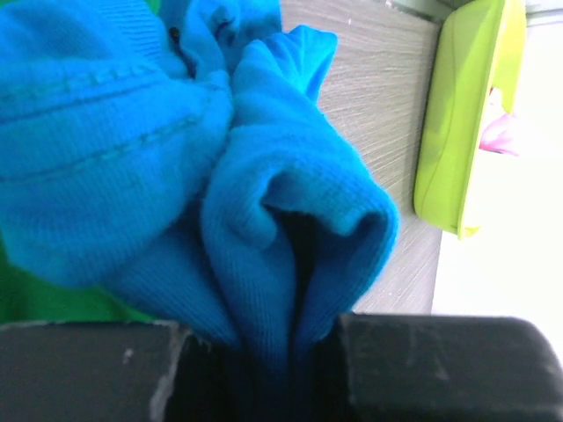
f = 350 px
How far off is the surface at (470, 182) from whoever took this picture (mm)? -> 447mm, roughly.
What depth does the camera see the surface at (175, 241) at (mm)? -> Looks like 75mm.
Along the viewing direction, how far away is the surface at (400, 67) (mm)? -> 399mm from the camera.
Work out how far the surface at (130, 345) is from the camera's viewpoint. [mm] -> Around 32mm.
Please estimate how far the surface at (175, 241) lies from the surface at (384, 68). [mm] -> 361mm
